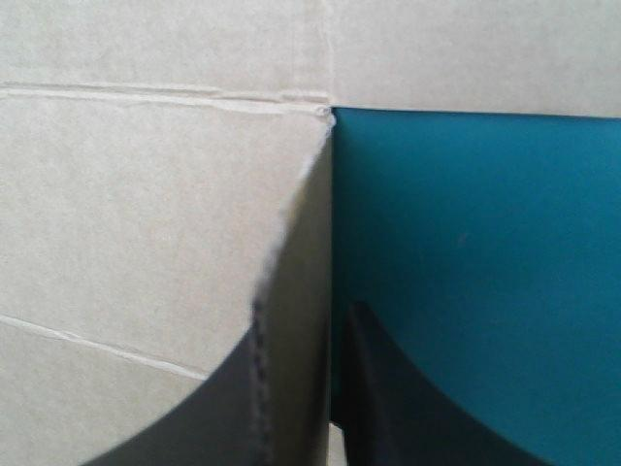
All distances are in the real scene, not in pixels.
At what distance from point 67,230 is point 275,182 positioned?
96mm

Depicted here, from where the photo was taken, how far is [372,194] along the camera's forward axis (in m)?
0.132

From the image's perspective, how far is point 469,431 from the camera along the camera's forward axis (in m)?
0.068

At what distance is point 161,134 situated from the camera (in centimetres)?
15.3

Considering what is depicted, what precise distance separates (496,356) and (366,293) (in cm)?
4.0

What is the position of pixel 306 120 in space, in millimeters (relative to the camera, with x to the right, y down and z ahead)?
(-1, -25, 131)

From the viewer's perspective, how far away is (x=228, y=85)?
0.450 ft

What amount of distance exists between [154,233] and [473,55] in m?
0.118

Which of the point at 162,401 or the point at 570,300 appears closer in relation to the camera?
the point at 570,300

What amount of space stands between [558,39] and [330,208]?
0.069m

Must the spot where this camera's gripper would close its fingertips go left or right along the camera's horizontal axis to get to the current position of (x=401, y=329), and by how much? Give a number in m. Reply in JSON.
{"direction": "right", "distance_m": 0.026}

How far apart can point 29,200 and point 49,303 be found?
47 mm

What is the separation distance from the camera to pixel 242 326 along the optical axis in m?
0.168

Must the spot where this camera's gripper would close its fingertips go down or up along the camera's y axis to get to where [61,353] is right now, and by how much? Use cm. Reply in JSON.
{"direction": "down", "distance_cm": 3.2}

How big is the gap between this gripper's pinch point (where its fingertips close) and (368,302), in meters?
0.029

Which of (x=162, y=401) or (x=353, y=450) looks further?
(x=162, y=401)

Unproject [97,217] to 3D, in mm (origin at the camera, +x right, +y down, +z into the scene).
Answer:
(-78, 3, 179)

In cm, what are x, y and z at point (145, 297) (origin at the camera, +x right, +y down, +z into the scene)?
(-6.3, 3.3, 18.4)

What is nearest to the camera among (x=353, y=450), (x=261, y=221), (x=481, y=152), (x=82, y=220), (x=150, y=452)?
(x=150, y=452)

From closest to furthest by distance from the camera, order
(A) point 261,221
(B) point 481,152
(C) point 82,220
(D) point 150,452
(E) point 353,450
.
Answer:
(D) point 150,452, (E) point 353,450, (B) point 481,152, (A) point 261,221, (C) point 82,220

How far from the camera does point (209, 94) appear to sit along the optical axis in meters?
0.140

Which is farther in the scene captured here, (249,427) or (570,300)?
(570,300)

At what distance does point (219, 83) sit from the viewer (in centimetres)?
13.8

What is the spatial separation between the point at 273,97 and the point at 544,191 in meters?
0.073

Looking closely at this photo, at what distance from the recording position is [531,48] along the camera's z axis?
105mm

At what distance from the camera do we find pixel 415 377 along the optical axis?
3.35 inches

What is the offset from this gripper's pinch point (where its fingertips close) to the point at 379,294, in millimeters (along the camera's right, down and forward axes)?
(20, -7, 21)
